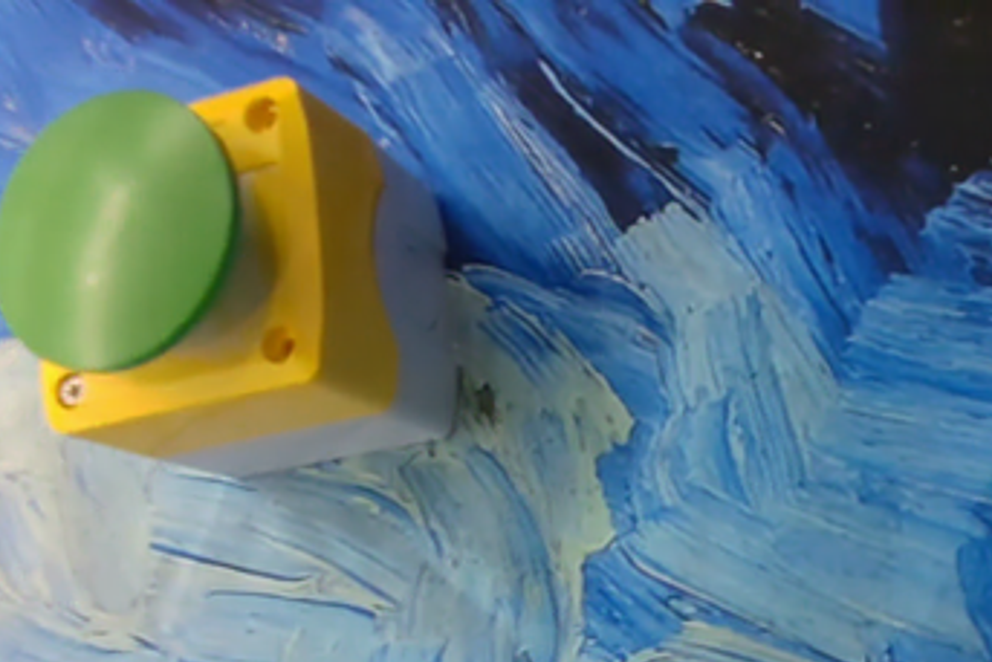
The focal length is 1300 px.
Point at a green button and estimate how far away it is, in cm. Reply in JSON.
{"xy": [117, 206], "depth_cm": 26.3}
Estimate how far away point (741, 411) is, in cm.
30.9
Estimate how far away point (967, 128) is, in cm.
30.4
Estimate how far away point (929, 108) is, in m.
0.307
